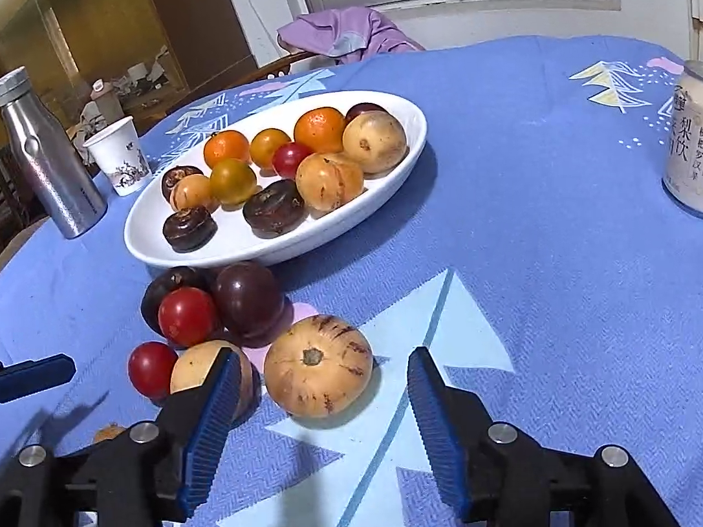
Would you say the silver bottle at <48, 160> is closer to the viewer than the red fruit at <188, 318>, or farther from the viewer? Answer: farther
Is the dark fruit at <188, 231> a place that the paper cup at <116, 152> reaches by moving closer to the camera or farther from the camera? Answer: closer
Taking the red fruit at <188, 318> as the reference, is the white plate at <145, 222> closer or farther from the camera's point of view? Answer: farther
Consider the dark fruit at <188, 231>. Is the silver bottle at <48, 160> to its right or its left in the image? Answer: left
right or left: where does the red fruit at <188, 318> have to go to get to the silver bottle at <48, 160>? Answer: left
